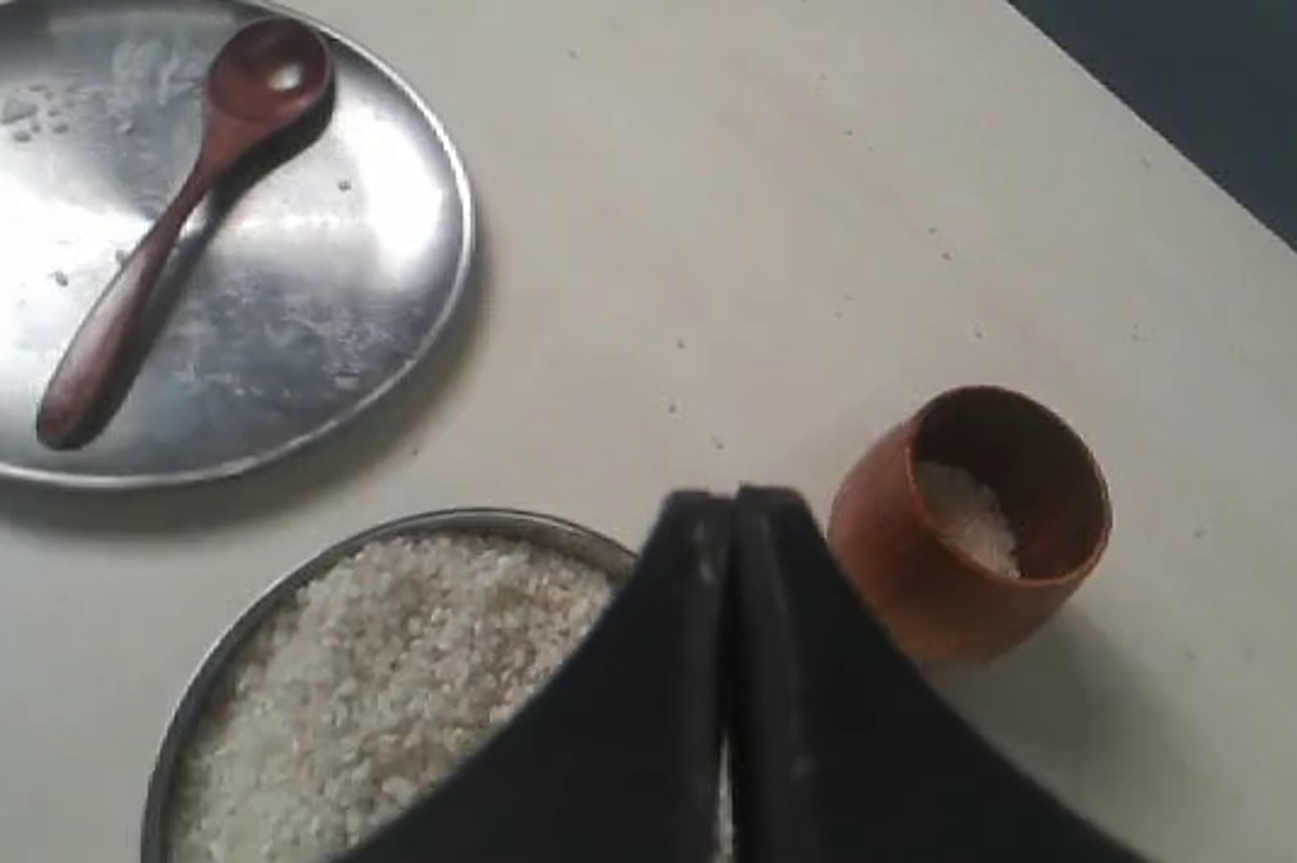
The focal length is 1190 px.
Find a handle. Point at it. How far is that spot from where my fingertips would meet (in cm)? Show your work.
Where the fingertips would meet: pixel (737, 573), depth ≈ 12.0 cm
Handle: pixel (81, 379), depth ≈ 36.0 cm
Ahead = object depth − fingertip depth = 36.0 − 12.0 = 24.0 cm
Right of the fingertips ≈ -19.7 cm
Down from the fingertips ≈ 0.5 cm
Distance = √(ahead² + right² + down²) = √(24.0² + (-19.7)² + 0.5²) = 31.1 cm
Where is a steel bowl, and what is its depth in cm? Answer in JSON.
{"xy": [549, 534], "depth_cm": 32.2}
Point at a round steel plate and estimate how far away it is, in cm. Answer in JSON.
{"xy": [318, 279], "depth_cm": 41.2}
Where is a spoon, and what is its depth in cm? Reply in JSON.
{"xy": [270, 76], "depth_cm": 44.3}
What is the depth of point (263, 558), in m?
0.356
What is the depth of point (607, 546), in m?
0.323
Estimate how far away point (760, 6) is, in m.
0.575
